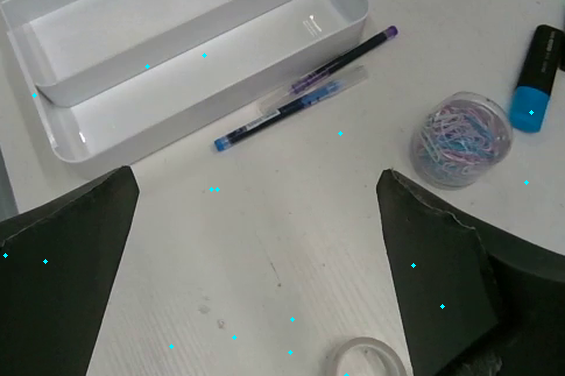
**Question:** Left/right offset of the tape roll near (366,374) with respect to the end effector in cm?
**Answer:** right 6.7

